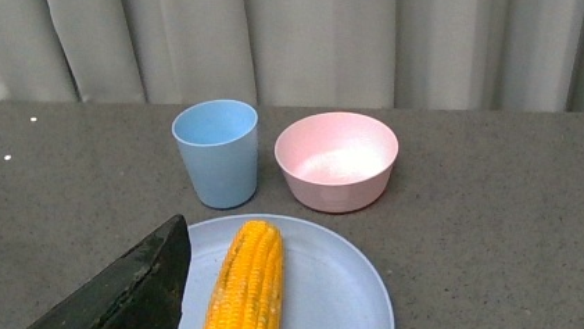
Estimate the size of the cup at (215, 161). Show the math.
True size ~ 10.2 cm
Opposite edges: (215, 100), (215, 207)
Apparent size = 207 - 100 = 107 px
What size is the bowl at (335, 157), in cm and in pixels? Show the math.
True size ~ 11.3 cm
Opposite edges: (278, 163), (393, 163)
Apparent size = 393 - 278 = 115 px
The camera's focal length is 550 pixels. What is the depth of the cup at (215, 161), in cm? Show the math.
Depth = focal length * true size / apparent size = 550 * 10.2 / 107 = 52.4 cm
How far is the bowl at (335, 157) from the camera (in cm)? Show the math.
Depth = focal length * true size / apparent size = 550 * 11.3 / 115 = 54.0 cm
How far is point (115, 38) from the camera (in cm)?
65.4
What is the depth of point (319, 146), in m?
0.585
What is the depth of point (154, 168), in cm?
58.2
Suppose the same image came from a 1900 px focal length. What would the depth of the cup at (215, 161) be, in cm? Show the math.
Depth = focal length * true size / apparent size = 1900 * 10.2 / 107 = 181.1 cm
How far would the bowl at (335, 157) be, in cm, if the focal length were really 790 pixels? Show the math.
Depth = focal length * true size / apparent size = 790 * 11.3 / 115 = 77.6 cm
